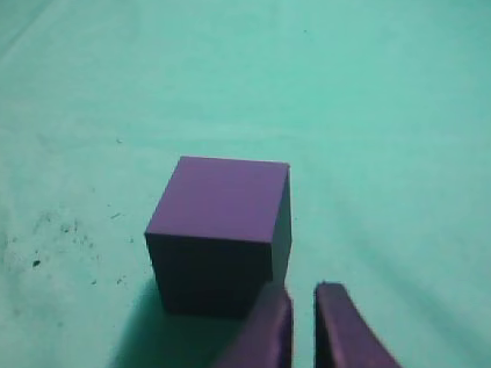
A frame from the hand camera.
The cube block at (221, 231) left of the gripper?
yes
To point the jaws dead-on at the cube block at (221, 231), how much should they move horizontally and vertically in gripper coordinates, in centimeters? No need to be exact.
left: 3, then down: 6
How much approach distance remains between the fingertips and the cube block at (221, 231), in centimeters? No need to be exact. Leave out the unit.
11
